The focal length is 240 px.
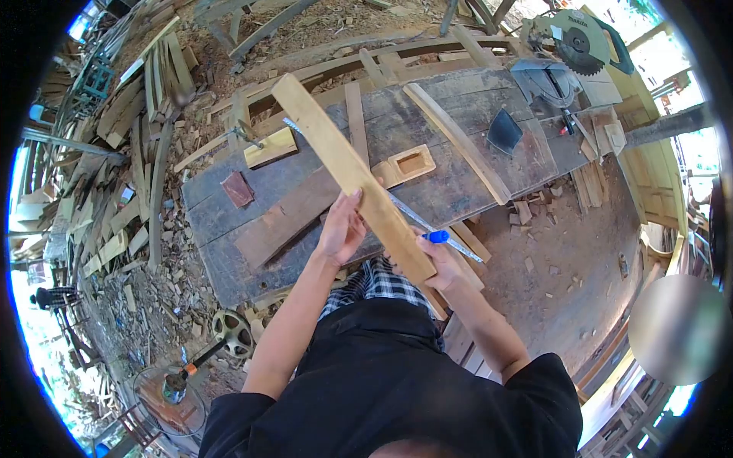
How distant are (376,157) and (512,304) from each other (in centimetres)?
139.2

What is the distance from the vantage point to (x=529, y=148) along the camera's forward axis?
57.1 cm

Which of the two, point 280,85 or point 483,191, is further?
point 483,191

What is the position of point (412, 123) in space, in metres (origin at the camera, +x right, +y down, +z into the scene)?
(0.123, -0.282, 0.574)

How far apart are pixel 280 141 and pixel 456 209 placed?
19.40 inches

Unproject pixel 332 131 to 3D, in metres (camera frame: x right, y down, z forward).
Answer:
(-0.056, -0.159, 0.358)

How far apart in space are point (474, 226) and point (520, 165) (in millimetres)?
772

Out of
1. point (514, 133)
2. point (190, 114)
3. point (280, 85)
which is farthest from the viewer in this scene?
point (190, 114)

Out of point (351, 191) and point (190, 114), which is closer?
point (351, 191)

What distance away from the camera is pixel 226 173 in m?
0.579

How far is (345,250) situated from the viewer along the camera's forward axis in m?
0.383

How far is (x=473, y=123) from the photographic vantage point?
573 millimetres

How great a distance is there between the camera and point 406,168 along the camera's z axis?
0.566 meters

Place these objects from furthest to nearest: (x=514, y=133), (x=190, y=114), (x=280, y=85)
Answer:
1. (x=190, y=114)
2. (x=514, y=133)
3. (x=280, y=85)

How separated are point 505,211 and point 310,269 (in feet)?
4.538

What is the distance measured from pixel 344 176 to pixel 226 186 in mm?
412

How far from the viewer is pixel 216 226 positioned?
1.936 ft

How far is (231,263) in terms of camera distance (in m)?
0.595

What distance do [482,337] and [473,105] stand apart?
60.4 cm

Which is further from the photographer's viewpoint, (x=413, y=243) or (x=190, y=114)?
(x=190, y=114)

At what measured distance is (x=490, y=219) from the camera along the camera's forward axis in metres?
1.309

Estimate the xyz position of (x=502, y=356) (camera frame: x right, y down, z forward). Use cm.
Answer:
(23.6, 22.2, 31.4)

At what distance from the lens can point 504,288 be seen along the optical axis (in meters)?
1.317
